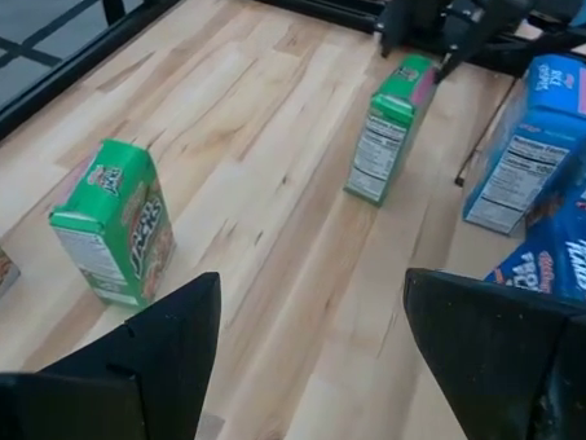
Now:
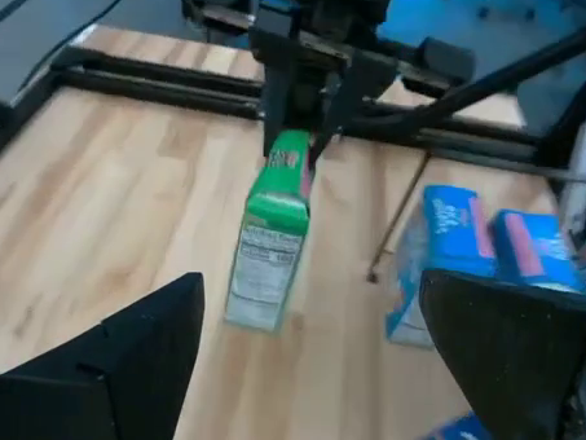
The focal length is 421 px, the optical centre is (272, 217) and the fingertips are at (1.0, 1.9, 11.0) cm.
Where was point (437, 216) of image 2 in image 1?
[541, 78]
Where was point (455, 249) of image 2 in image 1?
[554, 103]
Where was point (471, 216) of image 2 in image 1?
[578, 82]
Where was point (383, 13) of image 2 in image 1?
out of view
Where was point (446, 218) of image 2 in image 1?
[550, 79]
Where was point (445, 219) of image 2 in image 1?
[549, 80]
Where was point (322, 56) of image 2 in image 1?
out of view
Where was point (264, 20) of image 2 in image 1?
out of view
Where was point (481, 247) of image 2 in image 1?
[583, 107]
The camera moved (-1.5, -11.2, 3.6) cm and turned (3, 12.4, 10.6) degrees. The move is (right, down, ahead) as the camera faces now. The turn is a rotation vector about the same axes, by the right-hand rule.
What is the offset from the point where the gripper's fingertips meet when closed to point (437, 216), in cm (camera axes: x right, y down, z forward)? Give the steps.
In image 1: (541, 78)
Lens distortion: small
With the camera's turn undone = (541, 78) rotated by (-3, -12.4, -10.6) degrees = (400, 80)
Shift in y = 80 - 216 = -136 px
Pixels from centre = 80 - 217 = -137 px
Depth = (focal length * move down - pixels from centre * move ahead) / shift = (421 * (-11.2) - (-137) * 3.6) / (-136) = (-4715.2 - (-493.2)) / (-136) = -4222 / (-136) = 31.0 cm
Right of the camera = (x - centre x) * depth / focal length = (437 - 272) * 31.0 / 421 = 12.1 cm
Down from the camera = (y - centre y) * depth / focal length = (216 - 217) * 31.0 / 421 = -0.1 cm
From the fingertips = (right, down, depth) - fingertips = (12.1, -0.1, 31.0) - (1.0, 1.9, 11.0) = (11.1, -2.0, 20.0) cm
Between the fingers? no
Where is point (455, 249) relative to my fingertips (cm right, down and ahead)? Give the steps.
In image 1: (554, 103)
Lens distortion: small
With the camera's turn undone = (554, 103) rotated by (-3, -12.4, -10.6) degrees = (415, 101)
Shift in y = 101 - 249 = -148 px
Pixels from centre = 101 - 217 = -116 px
Depth = (focal length * move down - pixels from centre * move ahead) / shift = (421 * (-11.2) - (-116) * 3.6) / (-148) = (-4715.2 - (-417.6)) / (-148) = -4297.6 / (-148) = 29.0 cm
Right of the camera ≈ 12.8 cm
Down from the camera ≈ 2.2 cm
From the fingertips = (right, down, depth) - fingertips = (12.8, 2.2, 29.0) - (1.0, 1.9, 11.0) = (11.8, 0.3, 18.0) cm
Between the fingers? no
